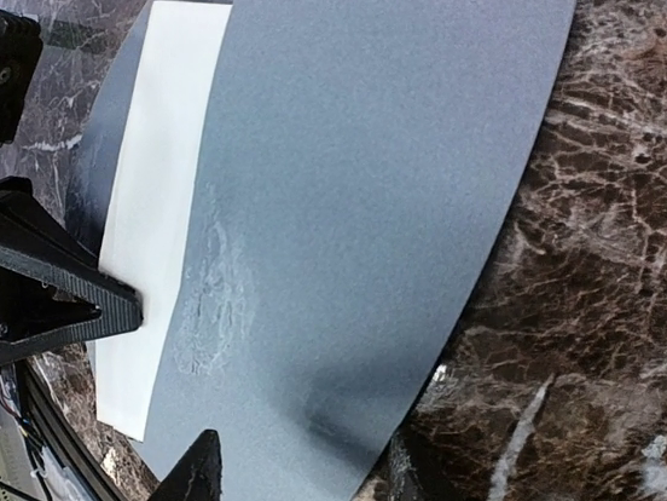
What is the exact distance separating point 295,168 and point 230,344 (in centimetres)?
5.8

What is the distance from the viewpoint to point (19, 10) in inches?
10.87

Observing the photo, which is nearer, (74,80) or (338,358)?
(338,358)

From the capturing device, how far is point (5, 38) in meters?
0.099

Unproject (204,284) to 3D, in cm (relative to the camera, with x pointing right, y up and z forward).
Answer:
(-4.1, -1.1, 12.8)

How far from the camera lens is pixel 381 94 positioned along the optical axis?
0.091 meters

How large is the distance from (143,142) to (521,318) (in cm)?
13.2

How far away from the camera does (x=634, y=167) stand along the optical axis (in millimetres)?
65

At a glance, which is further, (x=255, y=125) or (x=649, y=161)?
(x=255, y=125)

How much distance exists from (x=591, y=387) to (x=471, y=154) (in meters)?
0.055

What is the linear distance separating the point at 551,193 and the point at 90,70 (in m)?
0.214

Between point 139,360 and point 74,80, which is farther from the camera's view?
point 74,80

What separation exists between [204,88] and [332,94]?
4.9 centimetres

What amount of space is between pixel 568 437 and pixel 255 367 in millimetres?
87

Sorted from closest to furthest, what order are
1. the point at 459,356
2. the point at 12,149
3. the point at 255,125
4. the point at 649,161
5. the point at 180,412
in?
the point at 649,161 → the point at 459,356 → the point at 255,125 → the point at 180,412 → the point at 12,149

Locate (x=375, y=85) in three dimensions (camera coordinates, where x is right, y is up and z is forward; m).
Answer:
(0.010, 0.039, 0.092)

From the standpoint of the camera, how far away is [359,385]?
10.1 cm

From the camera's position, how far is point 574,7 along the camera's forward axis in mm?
66

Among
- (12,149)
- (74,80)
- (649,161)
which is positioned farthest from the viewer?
(12,149)

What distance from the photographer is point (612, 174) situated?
6.8 cm

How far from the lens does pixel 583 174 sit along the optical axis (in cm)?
7.1

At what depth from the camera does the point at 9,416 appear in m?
0.386

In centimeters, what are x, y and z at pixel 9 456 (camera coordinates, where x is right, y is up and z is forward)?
(-50.6, -33.6, 45.8)
